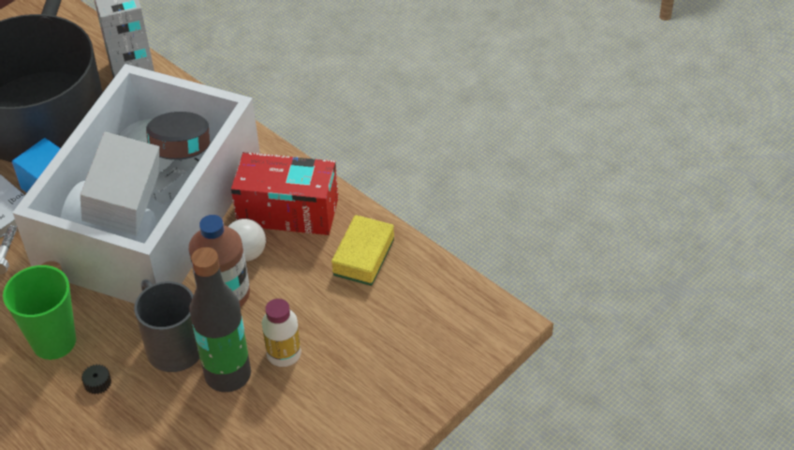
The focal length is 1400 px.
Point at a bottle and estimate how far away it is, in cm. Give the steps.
Pixel: (281, 334)
Endpoints: (263, 334), (298, 329)
Span in pixels = √((298 − 263)² + (334 − 329)²) = 35 px
Real span ≈ 4.4 cm
Distance from the camera = focal length × real span ÷ span in pixels = 1400 × 4.4 ÷ 35 = 176.0 cm
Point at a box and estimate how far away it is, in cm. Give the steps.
Pixel: (124, 34)
Endpoints: (103, 40), (146, 31)
Span in pixels = √((146 − 103)² + (40 − 31)²) = 44 px
Real span ≈ 6.1 cm
Distance from the camera = focal length × real span ÷ span in pixels = 1400 × 6.1 ÷ 44 = 194.1 cm
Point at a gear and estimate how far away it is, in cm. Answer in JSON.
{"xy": [96, 379], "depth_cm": 176.6}
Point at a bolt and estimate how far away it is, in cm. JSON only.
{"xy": [6, 248], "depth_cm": 190.9}
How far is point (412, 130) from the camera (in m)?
3.05
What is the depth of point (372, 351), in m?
1.81
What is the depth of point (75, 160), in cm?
190.6
